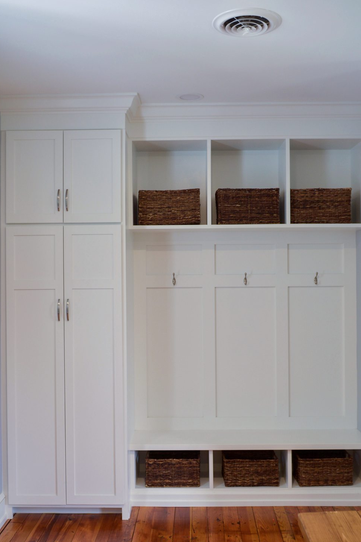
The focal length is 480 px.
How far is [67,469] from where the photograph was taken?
2.90 m

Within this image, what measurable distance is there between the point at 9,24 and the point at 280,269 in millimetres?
2195

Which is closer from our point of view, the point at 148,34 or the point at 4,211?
the point at 148,34

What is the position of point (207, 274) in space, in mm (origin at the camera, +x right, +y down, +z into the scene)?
(188, 27, 3361)

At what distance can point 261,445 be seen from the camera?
3.04 meters

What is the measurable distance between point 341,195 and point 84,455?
2.29m

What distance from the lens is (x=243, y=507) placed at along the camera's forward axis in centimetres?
305

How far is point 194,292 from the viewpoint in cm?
337

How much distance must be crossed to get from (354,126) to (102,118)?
1.60 m

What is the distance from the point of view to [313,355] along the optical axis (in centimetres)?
336

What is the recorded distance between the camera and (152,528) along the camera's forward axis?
2812 millimetres

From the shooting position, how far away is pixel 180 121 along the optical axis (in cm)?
310

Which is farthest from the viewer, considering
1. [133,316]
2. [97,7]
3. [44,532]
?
[133,316]

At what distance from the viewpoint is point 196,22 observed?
199 centimetres

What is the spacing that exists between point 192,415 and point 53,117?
7.12 ft

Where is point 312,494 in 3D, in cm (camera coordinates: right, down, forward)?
(84, 143, 306)

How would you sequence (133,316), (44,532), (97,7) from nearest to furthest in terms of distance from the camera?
(97,7), (44,532), (133,316)

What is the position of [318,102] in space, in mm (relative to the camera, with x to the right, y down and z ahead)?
(862, -1052, 3009)

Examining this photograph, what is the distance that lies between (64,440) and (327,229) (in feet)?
6.97

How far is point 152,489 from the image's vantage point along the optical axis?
3.10 m

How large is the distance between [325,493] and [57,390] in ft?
5.97

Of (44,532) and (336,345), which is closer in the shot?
(44,532)
